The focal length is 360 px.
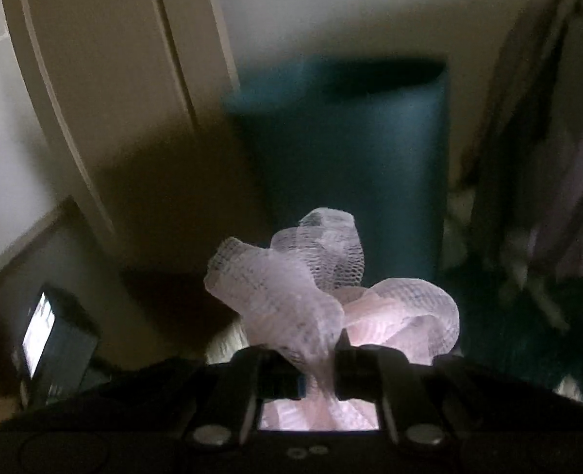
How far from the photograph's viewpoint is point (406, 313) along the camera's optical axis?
138 mm

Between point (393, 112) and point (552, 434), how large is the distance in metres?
0.257

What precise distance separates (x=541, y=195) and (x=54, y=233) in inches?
97.04

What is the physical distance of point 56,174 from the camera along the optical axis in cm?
199.2

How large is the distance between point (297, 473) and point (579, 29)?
1.520 feet

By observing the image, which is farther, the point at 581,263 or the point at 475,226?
the point at 475,226

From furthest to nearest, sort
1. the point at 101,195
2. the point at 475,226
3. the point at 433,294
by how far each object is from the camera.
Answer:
the point at 101,195 > the point at 475,226 > the point at 433,294

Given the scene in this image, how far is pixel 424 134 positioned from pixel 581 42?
0.238 m

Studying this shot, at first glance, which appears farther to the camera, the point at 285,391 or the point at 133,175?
the point at 133,175

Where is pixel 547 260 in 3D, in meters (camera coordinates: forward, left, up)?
(0.379, -0.325, -0.028)

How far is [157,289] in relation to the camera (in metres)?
1.253

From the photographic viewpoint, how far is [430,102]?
10.60 inches

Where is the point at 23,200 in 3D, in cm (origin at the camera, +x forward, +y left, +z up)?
(181.7, 169.7, 24.0)

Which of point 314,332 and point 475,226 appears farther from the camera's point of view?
point 475,226

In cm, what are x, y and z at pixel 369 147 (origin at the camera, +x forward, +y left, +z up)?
(28.5, -6.3, 7.3)

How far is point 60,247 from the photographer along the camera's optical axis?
1.799m

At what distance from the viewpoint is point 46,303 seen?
197 mm

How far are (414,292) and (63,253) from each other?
205.6 centimetres

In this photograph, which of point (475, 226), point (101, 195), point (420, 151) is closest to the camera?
point (420, 151)

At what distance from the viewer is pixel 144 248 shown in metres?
1.210

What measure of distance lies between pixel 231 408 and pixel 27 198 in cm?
244.7

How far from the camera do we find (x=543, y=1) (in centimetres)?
32.8

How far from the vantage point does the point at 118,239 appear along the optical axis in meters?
1.221
